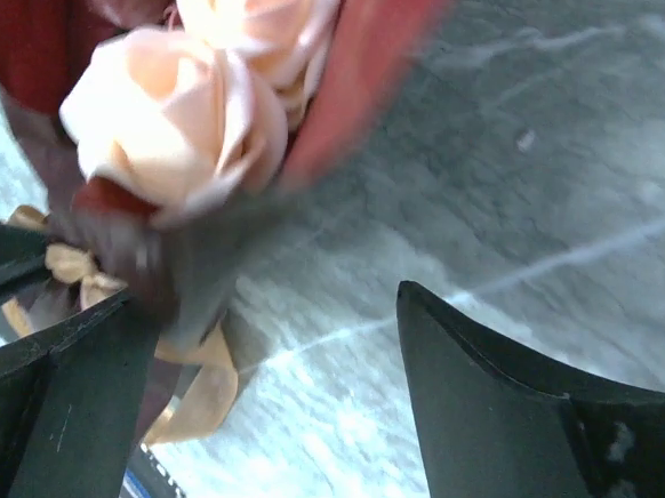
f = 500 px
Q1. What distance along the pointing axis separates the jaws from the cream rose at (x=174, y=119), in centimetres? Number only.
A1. 1.6

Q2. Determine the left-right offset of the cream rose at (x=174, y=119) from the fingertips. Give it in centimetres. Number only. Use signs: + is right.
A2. -2.4

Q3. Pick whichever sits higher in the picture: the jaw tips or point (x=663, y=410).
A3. the jaw tips

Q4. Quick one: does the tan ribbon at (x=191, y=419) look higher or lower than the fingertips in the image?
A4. lower

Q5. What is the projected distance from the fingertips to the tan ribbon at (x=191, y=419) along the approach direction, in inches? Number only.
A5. 0.3

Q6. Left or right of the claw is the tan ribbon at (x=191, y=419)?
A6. left

